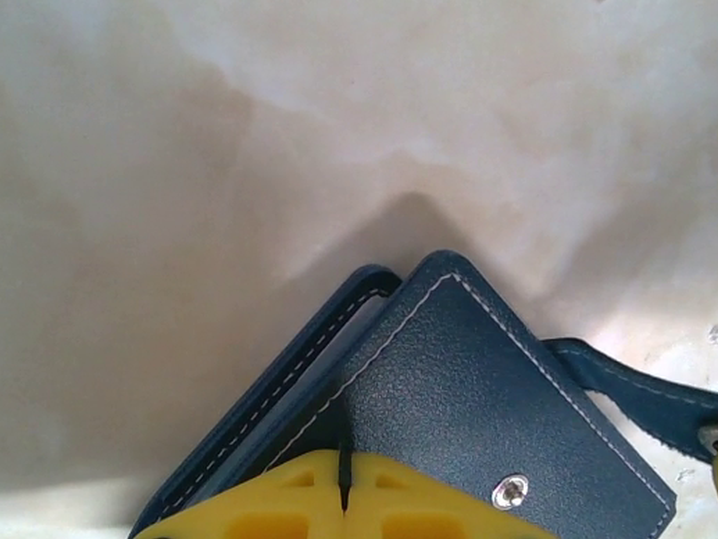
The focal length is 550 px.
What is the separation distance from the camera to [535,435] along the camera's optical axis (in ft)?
0.351

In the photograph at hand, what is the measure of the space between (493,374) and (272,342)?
40 millimetres

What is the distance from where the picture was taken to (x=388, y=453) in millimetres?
96

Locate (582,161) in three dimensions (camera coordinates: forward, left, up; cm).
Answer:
(10.9, -4.4, 2.1)

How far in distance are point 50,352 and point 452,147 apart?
0.237 ft

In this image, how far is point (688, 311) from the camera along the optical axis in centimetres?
14.4

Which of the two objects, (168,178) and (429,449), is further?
(429,449)

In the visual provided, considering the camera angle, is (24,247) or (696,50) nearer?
(24,247)

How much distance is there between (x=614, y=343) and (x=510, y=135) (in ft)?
0.218

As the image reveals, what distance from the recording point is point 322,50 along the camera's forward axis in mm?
80

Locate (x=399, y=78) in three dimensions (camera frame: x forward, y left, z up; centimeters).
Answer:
(8.6, -0.6, 3.0)

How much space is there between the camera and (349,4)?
0.260 ft

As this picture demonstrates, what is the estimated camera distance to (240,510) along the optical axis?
70mm

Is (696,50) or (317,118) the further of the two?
(696,50)

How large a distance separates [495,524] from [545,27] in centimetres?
7.9

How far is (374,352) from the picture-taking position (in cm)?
8.9

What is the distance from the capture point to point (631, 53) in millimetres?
104

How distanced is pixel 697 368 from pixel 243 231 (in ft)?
0.456

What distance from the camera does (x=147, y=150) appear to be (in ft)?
0.246

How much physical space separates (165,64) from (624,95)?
8.4 cm

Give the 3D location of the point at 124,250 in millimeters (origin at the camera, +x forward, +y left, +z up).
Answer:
(79, 34, 3)
